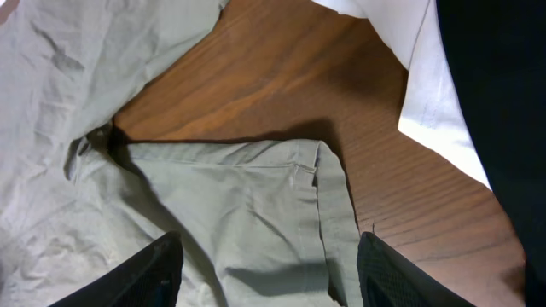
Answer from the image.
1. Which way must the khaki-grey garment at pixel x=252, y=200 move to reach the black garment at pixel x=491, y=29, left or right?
right
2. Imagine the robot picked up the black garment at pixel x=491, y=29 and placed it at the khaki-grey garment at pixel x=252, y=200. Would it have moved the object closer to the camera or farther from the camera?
farther
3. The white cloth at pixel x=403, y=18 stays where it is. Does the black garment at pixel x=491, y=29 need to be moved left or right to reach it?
left
